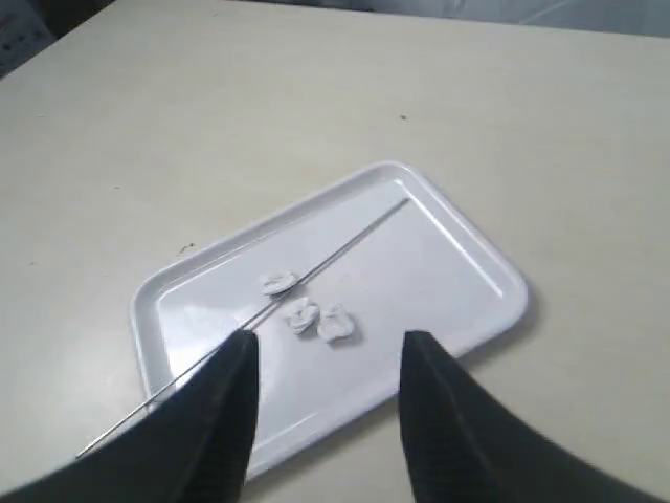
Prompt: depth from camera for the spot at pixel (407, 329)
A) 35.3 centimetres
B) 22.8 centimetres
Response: A

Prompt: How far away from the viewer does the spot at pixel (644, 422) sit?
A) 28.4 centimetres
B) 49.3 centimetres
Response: A

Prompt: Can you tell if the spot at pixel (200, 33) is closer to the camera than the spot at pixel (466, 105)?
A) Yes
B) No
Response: B

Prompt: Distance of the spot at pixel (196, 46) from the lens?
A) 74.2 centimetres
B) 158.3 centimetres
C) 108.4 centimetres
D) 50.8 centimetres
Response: A

